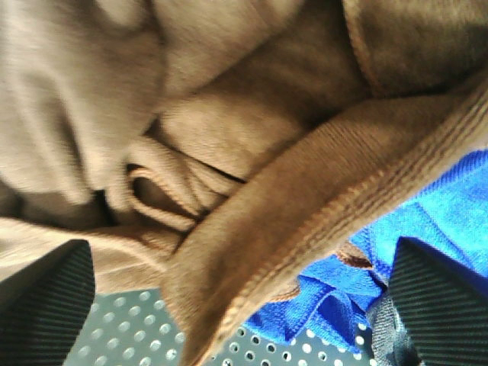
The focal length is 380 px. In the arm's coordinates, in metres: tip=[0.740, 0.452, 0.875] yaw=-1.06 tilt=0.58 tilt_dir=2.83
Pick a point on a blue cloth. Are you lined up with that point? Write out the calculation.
Blue cloth: pixel (450, 206)
Spot straight below the gripper: (242, 265)
Error right in the image ≈ 0.060 m
Error up in the image ≈ -0.005 m (measured in the arm's xy plane; from this camera angle, the point appears above the landing spot)
Image right, in the arm's axes = (cos(yaw), sin(yaw)) = (cos(-1.06), sin(-1.06)) = (0.489, -0.872)
Image up, in the arm's axes = (-sin(yaw), cos(yaw)) = (0.872, 0.489)
Move = error right * image right + error up * image up = 0.060 * (0.489, -0.872) + (-0.005) * (0.872, 0.489) = (0.025, -0.055) m
New position = tip + move = (0.740, 0.452) + (0.025, -0.055) = (0.765, 0.397) m
Distance to move = sqrt(0.025^2 + (-0.055)^2) = 0.060 m
Lined up (within 0.02 m)? 0.060 >= 0.02, so no
